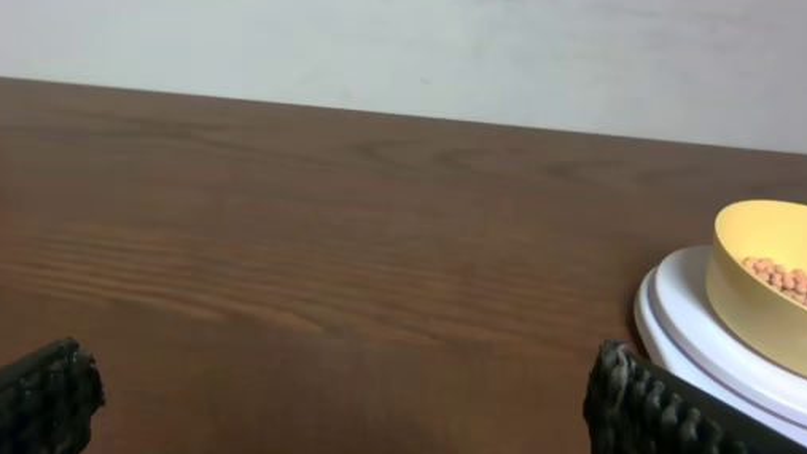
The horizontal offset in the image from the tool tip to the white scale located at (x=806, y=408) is 226 millimetres to the right.
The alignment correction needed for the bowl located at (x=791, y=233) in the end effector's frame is 279 millimetres to the right and 92 millimetres down.
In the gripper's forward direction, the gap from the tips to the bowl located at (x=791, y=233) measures 208 millimetres.
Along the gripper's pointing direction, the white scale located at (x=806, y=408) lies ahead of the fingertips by 110 millimetres.
